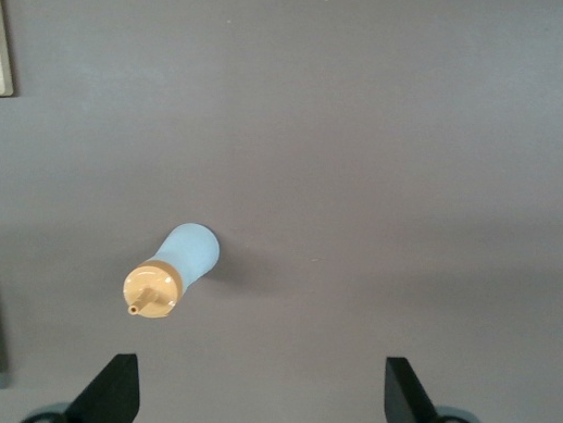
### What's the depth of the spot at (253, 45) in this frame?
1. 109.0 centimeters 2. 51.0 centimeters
2

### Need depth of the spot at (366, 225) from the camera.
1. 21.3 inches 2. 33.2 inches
1

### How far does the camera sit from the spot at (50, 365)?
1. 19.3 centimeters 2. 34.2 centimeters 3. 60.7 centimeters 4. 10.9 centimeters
3

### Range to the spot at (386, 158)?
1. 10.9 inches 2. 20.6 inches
2

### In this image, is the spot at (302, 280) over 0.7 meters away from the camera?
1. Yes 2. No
2

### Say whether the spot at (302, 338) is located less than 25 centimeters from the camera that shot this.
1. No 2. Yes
1

